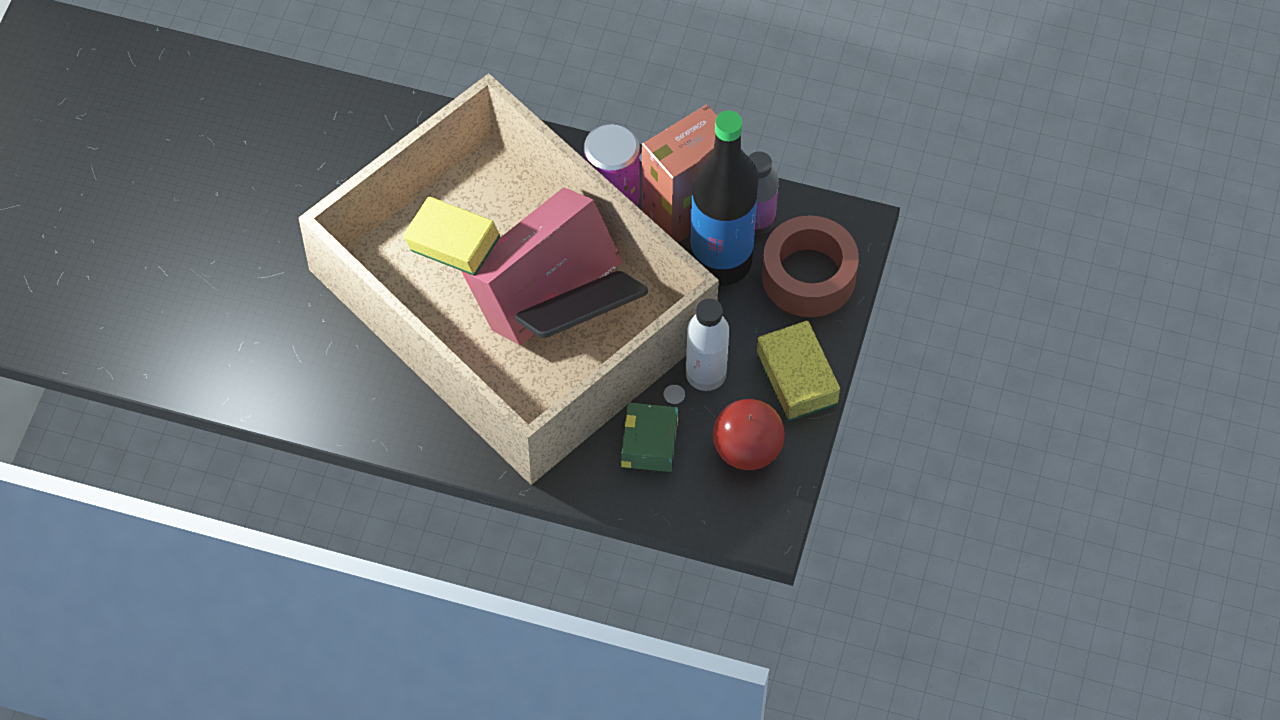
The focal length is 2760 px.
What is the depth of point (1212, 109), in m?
4.274
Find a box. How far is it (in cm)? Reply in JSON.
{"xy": [649, 437], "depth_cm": 320.2}
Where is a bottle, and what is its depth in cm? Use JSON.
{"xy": [707, 346], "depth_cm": 317.9}
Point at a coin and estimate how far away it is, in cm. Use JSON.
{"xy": [674, 394], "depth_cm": 326.8}
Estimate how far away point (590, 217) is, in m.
3.268
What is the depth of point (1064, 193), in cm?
420.0
